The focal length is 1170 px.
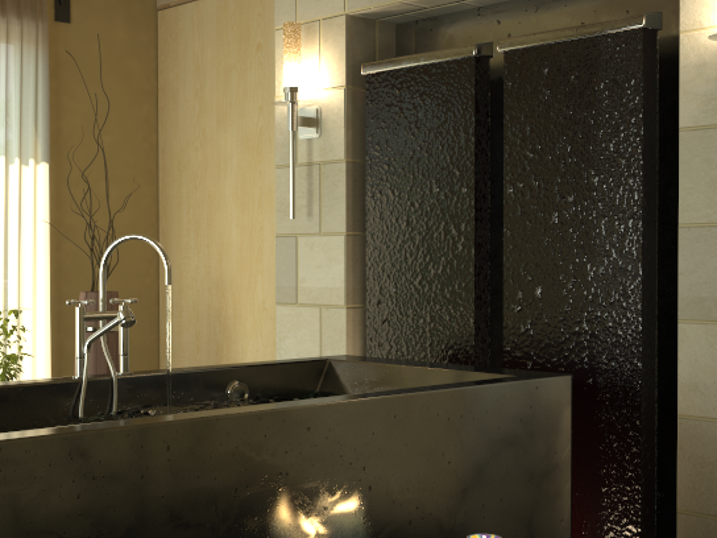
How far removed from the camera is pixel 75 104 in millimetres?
6129

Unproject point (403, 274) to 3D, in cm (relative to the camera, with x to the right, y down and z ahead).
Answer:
(18, 2, 472)

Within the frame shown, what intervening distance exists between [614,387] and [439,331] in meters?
0.81

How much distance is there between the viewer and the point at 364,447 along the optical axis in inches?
124

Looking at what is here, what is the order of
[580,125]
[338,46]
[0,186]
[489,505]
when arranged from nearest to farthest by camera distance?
[489,505] → [580,125] → [338,46] → [0,186]

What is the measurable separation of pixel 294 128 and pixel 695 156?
1839 mm

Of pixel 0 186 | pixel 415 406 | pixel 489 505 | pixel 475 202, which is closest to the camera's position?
pixel 415 406

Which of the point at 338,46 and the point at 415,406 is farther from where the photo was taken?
the point at 338,46

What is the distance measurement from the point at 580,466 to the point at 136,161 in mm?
3287

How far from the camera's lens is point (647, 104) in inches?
156

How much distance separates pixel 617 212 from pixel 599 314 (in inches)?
14.0

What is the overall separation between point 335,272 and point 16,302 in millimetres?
1859

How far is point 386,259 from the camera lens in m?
4.79

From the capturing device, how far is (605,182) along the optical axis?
4.04m

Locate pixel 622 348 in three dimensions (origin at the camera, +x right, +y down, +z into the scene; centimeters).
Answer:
(90, 27, 400)

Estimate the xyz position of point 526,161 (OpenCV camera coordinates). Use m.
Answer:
(0.61, -0.39, 4.28)

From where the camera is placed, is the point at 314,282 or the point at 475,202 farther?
the point at 314,282

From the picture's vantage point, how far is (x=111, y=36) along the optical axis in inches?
247

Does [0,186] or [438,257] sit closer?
[438,257]

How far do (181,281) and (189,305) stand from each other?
15cm

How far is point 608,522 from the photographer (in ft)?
13.3

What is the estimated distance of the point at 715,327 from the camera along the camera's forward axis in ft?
12.3

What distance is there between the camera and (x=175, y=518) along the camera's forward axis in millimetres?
2719
